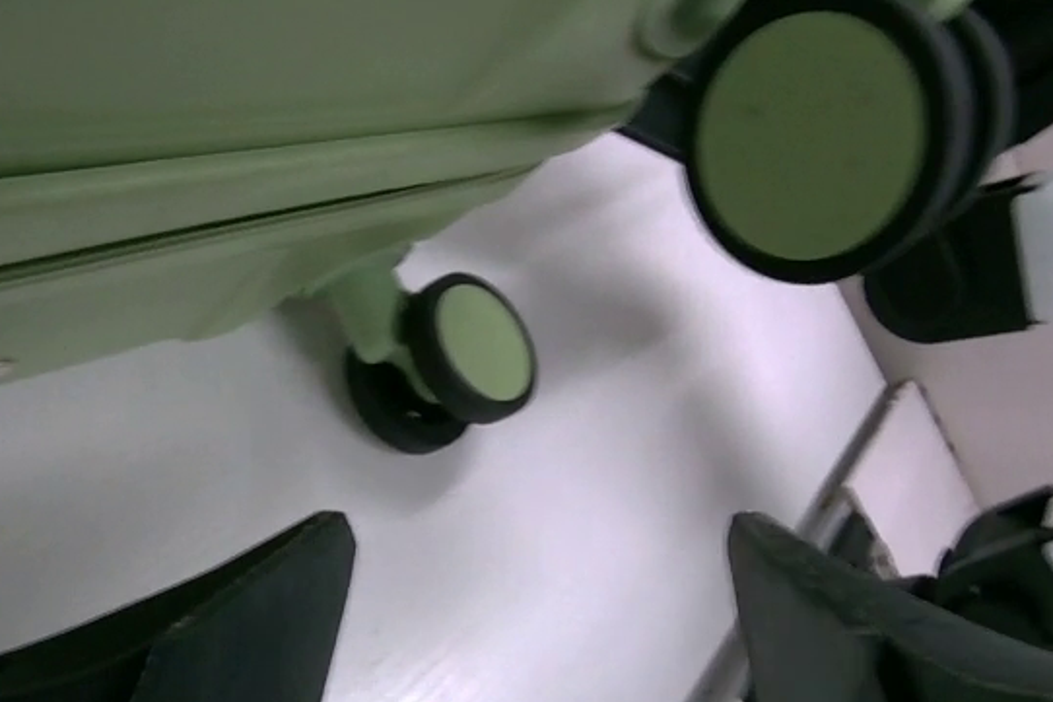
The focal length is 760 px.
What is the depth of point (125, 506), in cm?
22.4
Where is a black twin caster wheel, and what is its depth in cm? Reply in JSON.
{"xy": [459, 372], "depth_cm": 26.2}
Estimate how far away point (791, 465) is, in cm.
49.3
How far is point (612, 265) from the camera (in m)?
0.42
